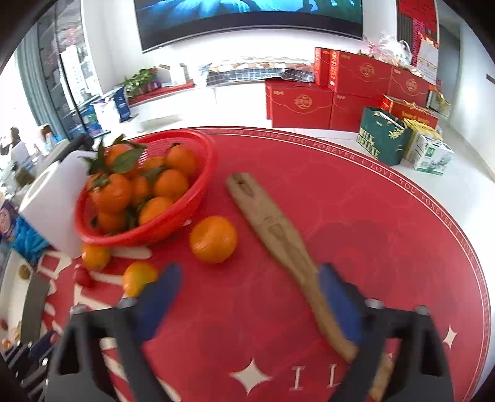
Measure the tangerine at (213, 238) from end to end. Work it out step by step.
True size ≈ 3.8 cm
Endpoints: (196, 257), (230, 222)
Apparent size = √((230 - 196)² + (257 - 222)²) = 49 px
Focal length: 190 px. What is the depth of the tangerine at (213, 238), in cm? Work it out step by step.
Depth = focal length × true size / apparent size = 190 × 3.8 / 49 = 14.7 cm
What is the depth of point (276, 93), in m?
0.99
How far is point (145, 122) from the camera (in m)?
1.37
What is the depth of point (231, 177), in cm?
20.9
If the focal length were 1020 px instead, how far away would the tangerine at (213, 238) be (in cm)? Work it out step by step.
Depth = focal length × true size / apparent size = 1020 × 3.8 / 49 = 79.1 cm
